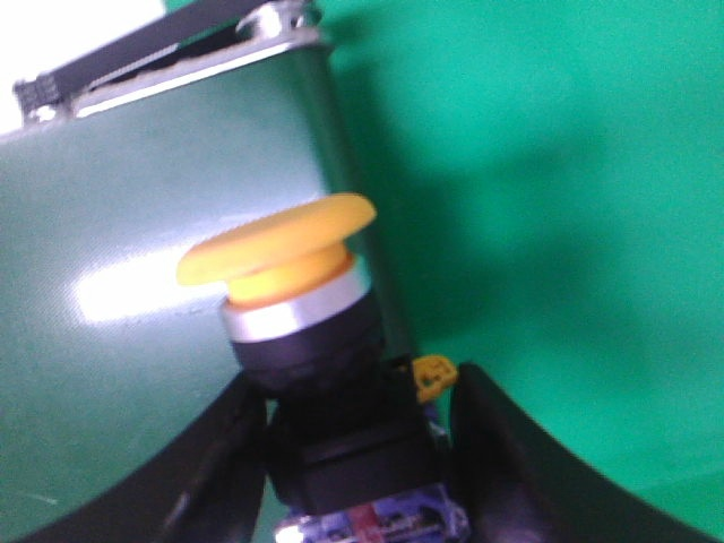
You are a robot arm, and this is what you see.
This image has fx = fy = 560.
more distant of pixel (201, 259) / pixel (466, 226): pixel (466, 226)
measured depth of pixel (157, 250): 176 mm
pixel (518, 318) distance from pixel (466, 226): 45 mm
